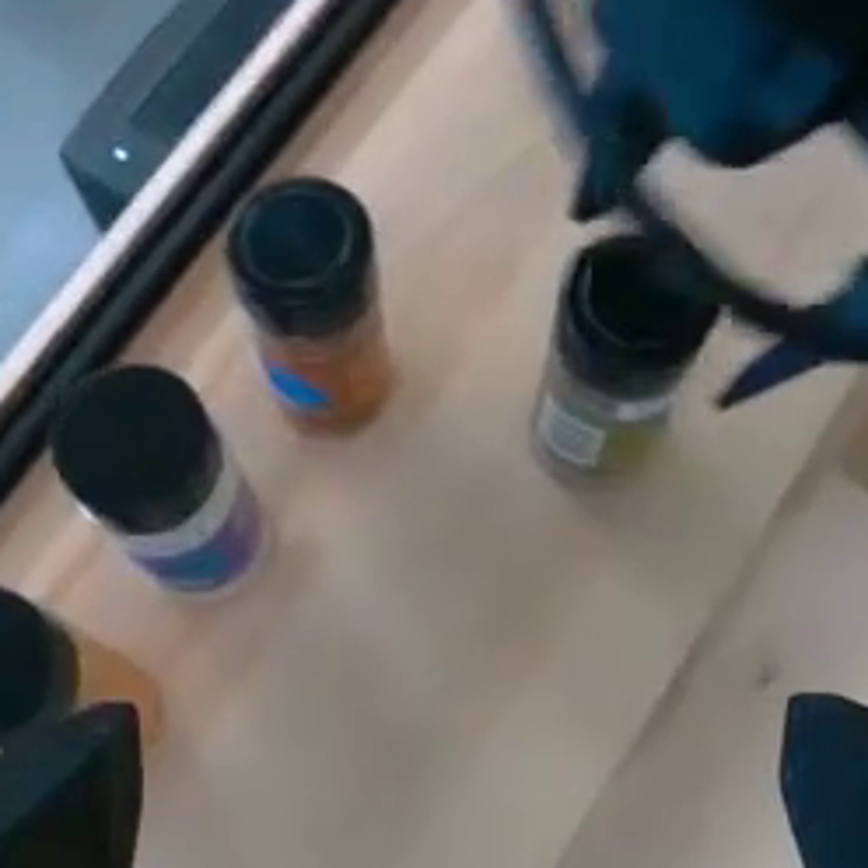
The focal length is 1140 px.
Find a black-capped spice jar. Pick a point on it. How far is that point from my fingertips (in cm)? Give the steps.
Where the fingertips would meet: at (452, 750), depth ≈ 11.0 cm
Black-capped spice jar: at (295, 246), depth ≈ 32.7 cm
Ahead = object depth − fingertip depth = 32.7 − 11.0 = 21.7 cm
Right of the fingertips ≈ -2.5 cm
Down from the fingertips ≈ -10.7 cm
Total distance = √(ahead² + right² + down²) = √(21.7² + (-2.5)² + (-10.7)²) = 24.3 cm
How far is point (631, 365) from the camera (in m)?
0.316
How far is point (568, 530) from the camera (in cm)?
40.6
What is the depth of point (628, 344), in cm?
31.2
